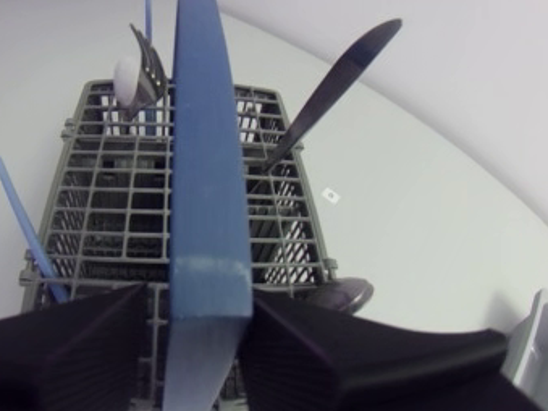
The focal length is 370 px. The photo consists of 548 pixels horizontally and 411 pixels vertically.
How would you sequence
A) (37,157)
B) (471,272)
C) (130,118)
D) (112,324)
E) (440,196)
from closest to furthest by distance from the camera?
(112,324), (130,118), (37,157), (471,272), (440,196)

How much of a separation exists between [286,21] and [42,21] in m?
0.447

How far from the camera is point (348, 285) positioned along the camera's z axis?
0.510 ft

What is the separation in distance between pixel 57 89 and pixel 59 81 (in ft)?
0.067

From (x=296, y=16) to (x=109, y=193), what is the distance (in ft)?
1.726

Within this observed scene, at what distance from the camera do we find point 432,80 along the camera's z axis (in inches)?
20.25

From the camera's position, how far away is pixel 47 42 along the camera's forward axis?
465mm

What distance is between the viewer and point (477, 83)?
1.548 feet

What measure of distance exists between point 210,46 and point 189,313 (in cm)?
8.5

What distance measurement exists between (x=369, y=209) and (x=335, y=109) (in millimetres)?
175

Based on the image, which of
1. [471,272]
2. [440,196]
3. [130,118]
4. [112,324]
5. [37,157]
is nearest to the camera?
[112,324]

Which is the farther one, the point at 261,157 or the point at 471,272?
the point at 471,272

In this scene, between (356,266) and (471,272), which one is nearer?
(356,266)

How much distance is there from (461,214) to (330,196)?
19.1 cm

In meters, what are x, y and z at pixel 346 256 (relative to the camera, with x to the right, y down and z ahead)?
(0.071, 0.048, 0.347)

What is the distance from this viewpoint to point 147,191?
0.612 feet

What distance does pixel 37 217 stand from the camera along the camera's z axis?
0.283 m

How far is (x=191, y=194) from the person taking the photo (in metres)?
0.073

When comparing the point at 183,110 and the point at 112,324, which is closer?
the point at 112,324

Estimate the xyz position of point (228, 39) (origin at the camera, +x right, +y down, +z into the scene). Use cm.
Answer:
(-6.7, -27.7, 57.0)

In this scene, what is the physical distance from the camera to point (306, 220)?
8.07 inches

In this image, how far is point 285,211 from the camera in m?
0.211

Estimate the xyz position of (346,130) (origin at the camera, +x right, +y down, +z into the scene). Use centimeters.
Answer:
(9.9, -9.8, 47.6)
